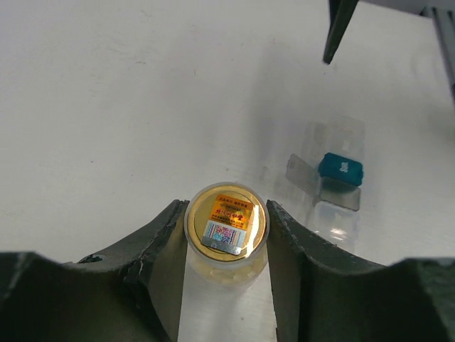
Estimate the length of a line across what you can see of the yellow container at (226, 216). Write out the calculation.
Actual size ≈ 3.7 cm
Edges: (185, 233), (267, 233)
Size in the image = 267 − 185 = 82 px
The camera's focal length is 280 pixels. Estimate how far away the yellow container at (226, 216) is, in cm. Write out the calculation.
Distance from the camera = focal length × actual size ÷ size in the image = 280 × 3.7 ÷ 82 = 12.6 cm
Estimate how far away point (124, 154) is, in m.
0.28
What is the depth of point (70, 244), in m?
0.23
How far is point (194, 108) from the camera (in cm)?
31.8
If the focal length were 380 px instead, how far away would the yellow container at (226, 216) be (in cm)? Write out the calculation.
Distance from the camera = focal length × actual size ÷ size in the image = 380 × 3.7 ÷ 82 = 17.1 cm
